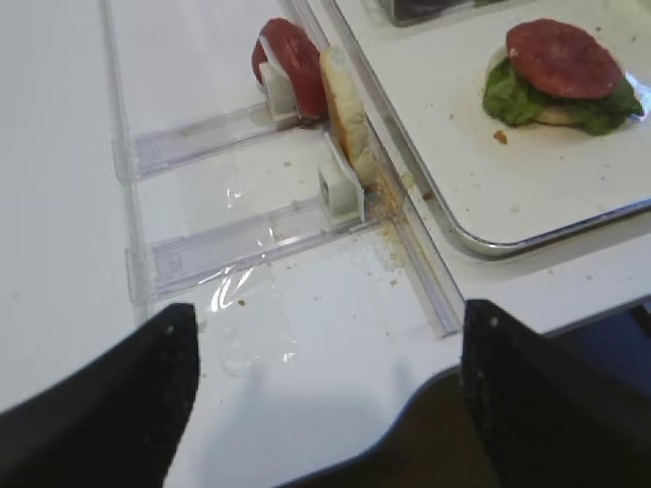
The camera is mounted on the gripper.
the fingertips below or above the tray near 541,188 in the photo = below
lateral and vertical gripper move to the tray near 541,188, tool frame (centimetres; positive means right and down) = [+14.2, +3.1]
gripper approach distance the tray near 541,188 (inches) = 8.3
